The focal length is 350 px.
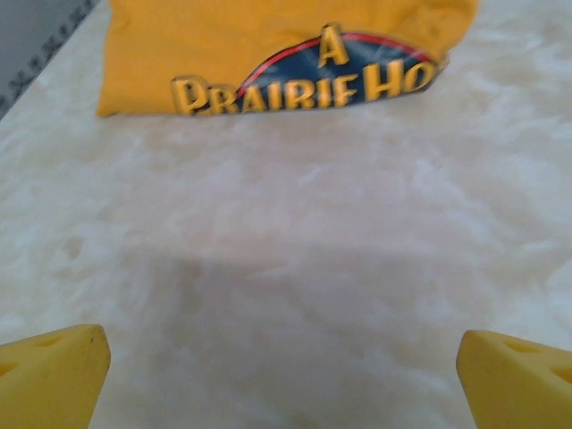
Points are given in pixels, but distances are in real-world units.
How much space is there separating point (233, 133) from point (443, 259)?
0.466 feet

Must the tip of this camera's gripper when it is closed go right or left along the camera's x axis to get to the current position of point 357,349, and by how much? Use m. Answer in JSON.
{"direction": "right", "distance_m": 0.032}

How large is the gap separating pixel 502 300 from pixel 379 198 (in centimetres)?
7.4

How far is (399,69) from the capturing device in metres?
0.20

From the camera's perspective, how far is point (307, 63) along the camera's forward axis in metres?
0.21

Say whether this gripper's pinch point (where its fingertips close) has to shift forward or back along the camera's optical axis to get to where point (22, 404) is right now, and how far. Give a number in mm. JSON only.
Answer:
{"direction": "back", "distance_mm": 28}

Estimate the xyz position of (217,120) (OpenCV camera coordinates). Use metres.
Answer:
(-0.041, -0.064, 0.232)

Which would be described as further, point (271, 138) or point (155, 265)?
point (271, 138)

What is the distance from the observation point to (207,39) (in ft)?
0.71

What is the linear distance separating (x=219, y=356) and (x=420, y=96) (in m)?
0.20

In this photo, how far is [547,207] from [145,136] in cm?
23.6

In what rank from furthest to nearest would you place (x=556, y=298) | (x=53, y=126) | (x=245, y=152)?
(x=53, y=126)
(x=245, y=152)
(x=556, y=298)

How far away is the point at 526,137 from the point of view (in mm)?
203

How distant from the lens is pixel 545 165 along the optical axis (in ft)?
0.63

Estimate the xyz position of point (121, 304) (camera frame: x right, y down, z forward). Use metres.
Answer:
(-0.076, 0.042, 0.169)

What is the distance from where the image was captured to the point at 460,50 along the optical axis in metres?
0.25

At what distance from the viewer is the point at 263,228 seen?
7.27 inches

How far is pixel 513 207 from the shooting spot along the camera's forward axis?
179mm

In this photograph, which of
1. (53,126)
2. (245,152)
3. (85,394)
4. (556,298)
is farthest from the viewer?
(53,126)

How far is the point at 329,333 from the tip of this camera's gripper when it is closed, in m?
0.07

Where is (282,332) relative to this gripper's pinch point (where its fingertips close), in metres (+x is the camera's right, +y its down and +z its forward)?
(0.000, 0.016, 0.062)

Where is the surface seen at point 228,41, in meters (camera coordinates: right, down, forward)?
(-0.032, -0.108, 0.215)

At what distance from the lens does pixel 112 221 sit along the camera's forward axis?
0.20 metres

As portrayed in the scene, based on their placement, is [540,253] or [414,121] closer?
[540,253]

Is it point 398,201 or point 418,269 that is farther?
point 398,201

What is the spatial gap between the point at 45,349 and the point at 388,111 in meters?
0.21
